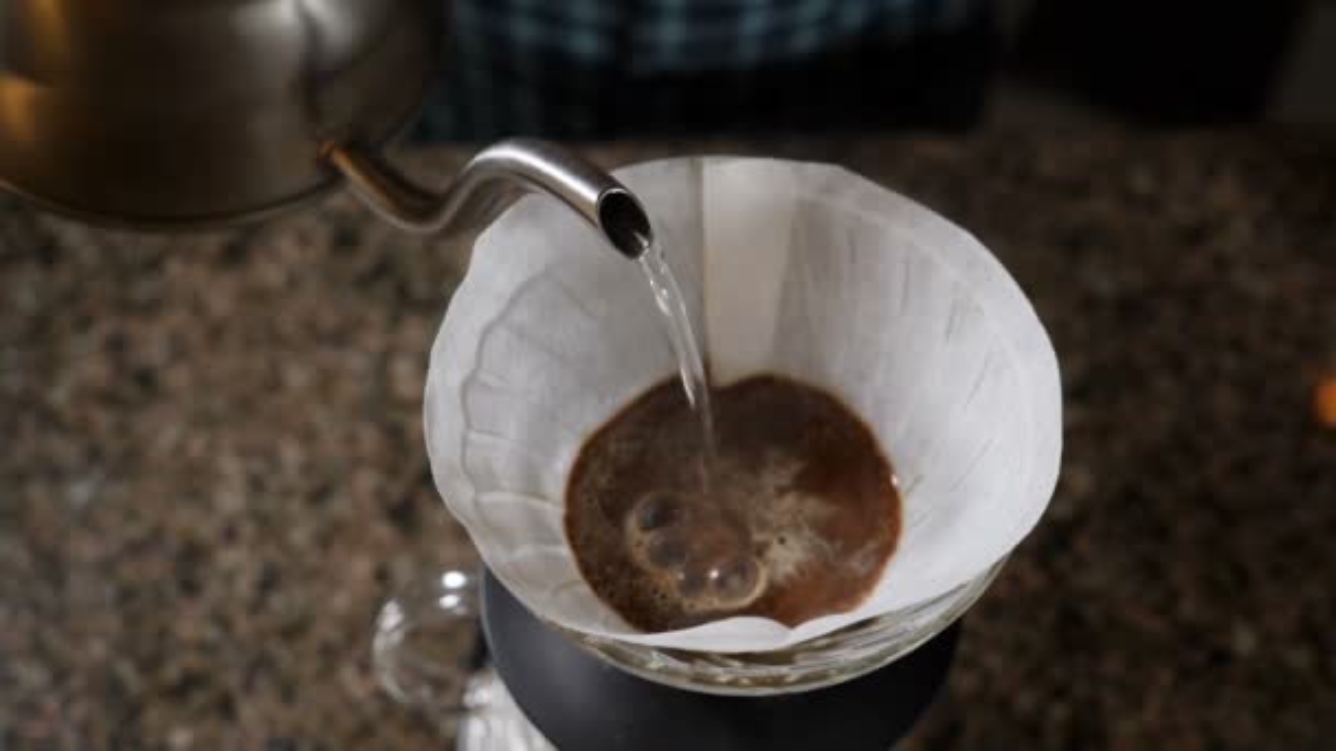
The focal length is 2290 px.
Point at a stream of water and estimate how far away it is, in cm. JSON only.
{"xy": [682, 345], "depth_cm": 45.4}
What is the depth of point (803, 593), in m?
0.448
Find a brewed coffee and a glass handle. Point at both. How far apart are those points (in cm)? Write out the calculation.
Brewed coffee: pixel (732, 508), depth ≈ 46.0 cm
Glass handle: pixel (433, 646), depth ≈ 56.0 cm
Gap across the image ≈ 8.1 cm
Depth gap = 56.0 - 46.0 = 10.0 cm
Straight-line distance = √(gap across the image² + depth gap²) = √(8.1² + 10.0²) = 12.9 cm
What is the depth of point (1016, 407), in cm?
42.7
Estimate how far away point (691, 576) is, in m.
0.446
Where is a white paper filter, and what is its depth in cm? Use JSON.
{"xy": [754, 317], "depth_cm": 47.6}
